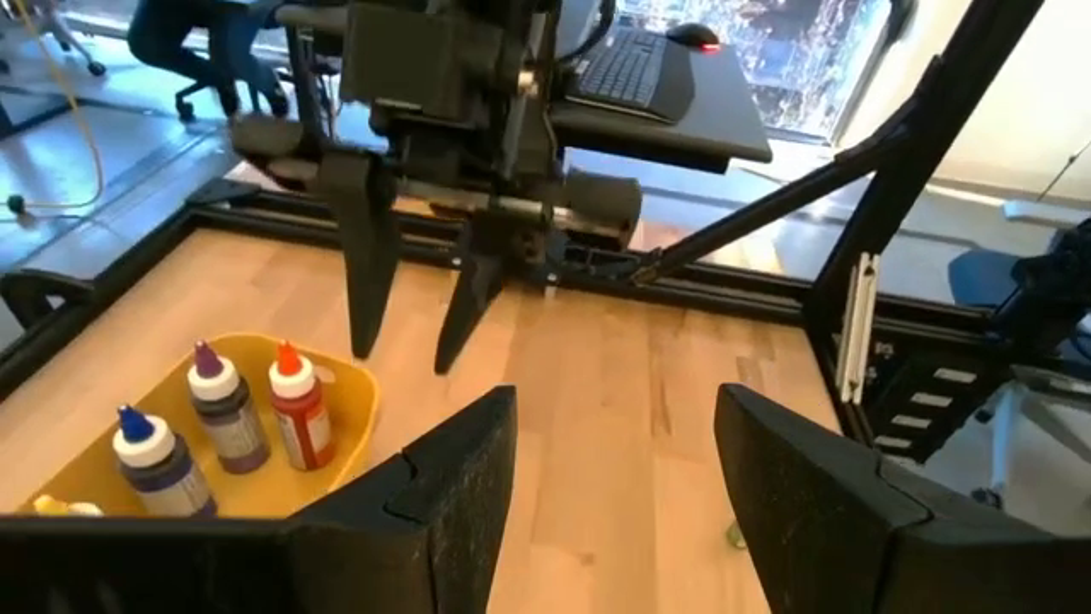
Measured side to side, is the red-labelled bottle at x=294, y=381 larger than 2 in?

no

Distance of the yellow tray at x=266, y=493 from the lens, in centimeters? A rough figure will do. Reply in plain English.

The camera is separated from the yellow tray at x=266, y=493 by 40 cm.

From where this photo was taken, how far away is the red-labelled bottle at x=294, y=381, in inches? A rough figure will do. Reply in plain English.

The red-labelled bottle at x=294, y=381 sits 14 in from the camera.

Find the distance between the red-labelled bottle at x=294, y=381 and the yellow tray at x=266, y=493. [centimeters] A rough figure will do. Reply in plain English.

Between the red-labelled bottle at x=294, y=381 and the yellow tray at x=266, y=493, the distance is 10 cm.

